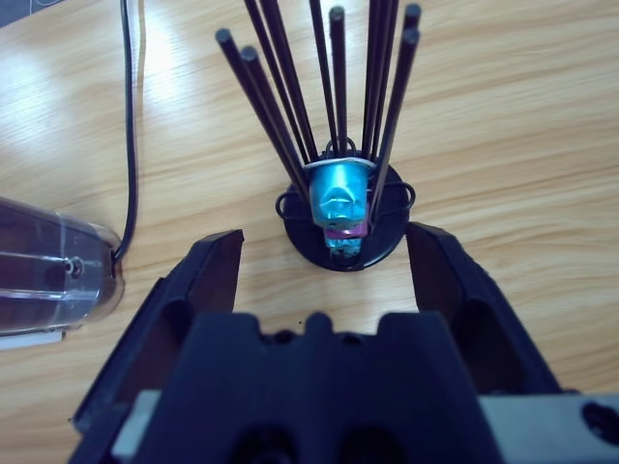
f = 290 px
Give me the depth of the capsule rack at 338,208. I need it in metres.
0.123 m
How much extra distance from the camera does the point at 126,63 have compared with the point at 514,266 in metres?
0.073 m
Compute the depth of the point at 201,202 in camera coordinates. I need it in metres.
0.276 m
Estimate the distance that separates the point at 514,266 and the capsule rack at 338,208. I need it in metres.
0.192 m
